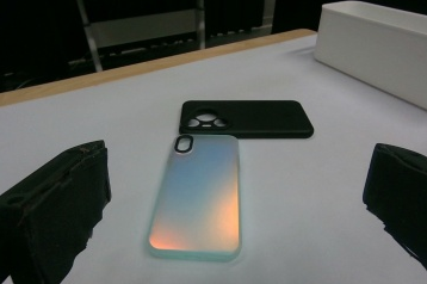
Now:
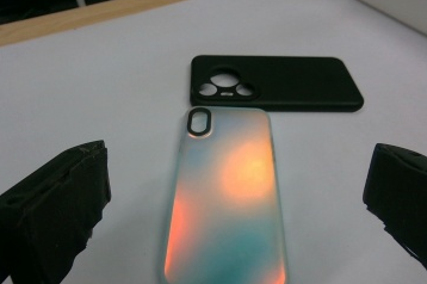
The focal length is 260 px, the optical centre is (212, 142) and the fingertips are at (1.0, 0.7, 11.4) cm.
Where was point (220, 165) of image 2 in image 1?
[198, 172]
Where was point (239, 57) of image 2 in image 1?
[219, 101]
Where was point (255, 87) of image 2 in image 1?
[229, 121]
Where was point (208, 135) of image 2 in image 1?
[190, 152]
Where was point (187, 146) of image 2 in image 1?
[174, 160]
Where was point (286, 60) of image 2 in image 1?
[255, 102]
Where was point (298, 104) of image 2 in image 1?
[261, 132]
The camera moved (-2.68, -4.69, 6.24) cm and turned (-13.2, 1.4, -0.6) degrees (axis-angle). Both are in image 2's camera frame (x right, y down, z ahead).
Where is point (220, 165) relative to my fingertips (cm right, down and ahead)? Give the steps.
Match in image 1: (198, 172)
Lens distortion: small
Corrected for the turn = (198, 172) rotated by (13.2, -1.4, 0.6) degrees = (192, 112)
Shift in y = 112 - 165 = -53 px
Pixels from centre = 112 - 142 = -30 px
Depth = (focal length * move down - pixels from centre * move ahead) / shift = (260 * (-4.69) - (-30) * 6.24) / (-53) = (-1219.4 - (-187.2)) / (-53) = -1032.2 / (-53) = 19.5 cm
Right of the camera = (x - centre x) * depth / focal length = (220 - 212) * 19.5 / 260 = 0.6 cm
Down from the camera = (y - centre y) * depth / focal length = (165 - 142) * 19.5 / 260 = 1.7 cm
From the fingertips = (right, down, depth) - fingertips = (0.6, 1.7, 19.5) - (1.0, 0.7, 11.4) = (-0.4, 1.0, 8.1) cm
Would the fingertips close on that exact spot? no
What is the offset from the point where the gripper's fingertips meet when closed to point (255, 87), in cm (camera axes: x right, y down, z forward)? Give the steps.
Match in image 1: (229, 121)
Lens distortion: small
Corrected for the turn = (229, 121) rotated by (13.2, -1.4, 0.6) degrees = (224, 59)
Shift in x = 224 - 255 = -31 px
Pixels from centre = 224 - 212 = 12 px
Depth = (focal length * move right - pixels from centre * move ahead) / shift = (260 * (-2.68) - 12 * 6.24) / (-31) = (-696.8 - 74.88) / (-31) = -771.68 / (-31) = 24.9 cm
Right of the camera = (x - centre x) * depth / focal length = (255 - 212) * 24.9 / 260 = 4.1 cm
Down from the camera = (y - centre y) * depth / focal length = (87 - 142) * 24.9 / 260 = -5.3 cm
From the fingertips = (right, down, depth) - fingertips = (4.1, -5.3, 24.9) - (1.0, 0.7, 11.4) = (3.1, -6.0, 13.5) cm
Would the fingertips close on that exact spot? no
